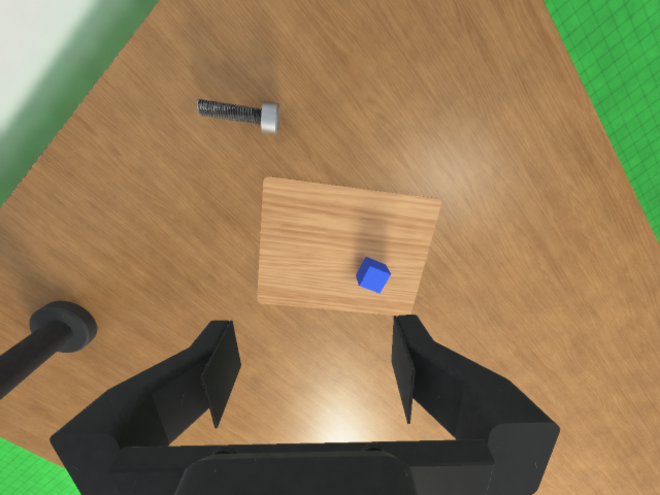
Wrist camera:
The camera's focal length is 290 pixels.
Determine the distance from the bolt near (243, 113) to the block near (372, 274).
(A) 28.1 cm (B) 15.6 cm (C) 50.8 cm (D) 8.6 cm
A
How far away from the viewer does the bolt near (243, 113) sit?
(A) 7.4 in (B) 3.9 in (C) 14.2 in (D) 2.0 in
C
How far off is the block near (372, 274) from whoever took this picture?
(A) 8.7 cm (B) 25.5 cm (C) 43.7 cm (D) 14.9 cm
C
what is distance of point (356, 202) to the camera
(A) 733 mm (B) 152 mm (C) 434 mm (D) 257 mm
C
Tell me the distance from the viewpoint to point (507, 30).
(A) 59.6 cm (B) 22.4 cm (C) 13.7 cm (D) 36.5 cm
D
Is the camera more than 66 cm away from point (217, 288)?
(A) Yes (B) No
B
